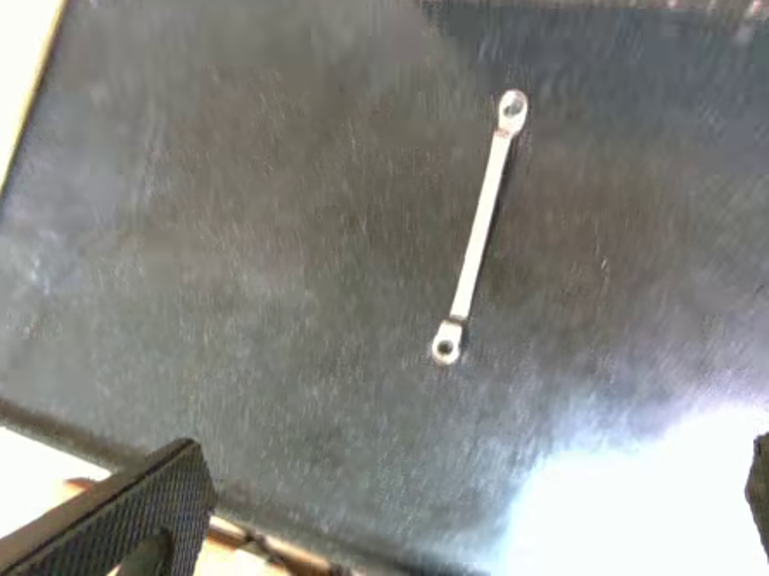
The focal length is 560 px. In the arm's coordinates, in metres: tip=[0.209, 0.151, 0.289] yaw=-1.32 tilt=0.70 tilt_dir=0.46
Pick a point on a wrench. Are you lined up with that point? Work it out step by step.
Wrench: pixel (514, 101)
Spot straight below the gripper: (565, 415)
Error right in the image ≈ -0.036 m
Error up in the image ≈ 0.224 m
Image right, in the arm's axes = (cos(yaw), sin(yaw)) = (cos(-1.32), sin(-1.32)) = (0.248, -0.969)
Image up, in the arm's axes = (-sin(yaw), cos(yaw)) = (0.969, 0.248)
Move = error right × image right + error up × image up = -0.036 × (0.248, -0.969) + 0.224 × (0.969, 0.248) = (0.208, 0.090) m
Goal = tip + move = (0.209, 0.151) + (0.208, 0.090) = (0.417, 0.241) m
Length of the move = √(0.208² + 0.090²) = 0.227 m
Lined up (within 0.02 m)? 0.227 ≥ 0.02, so no
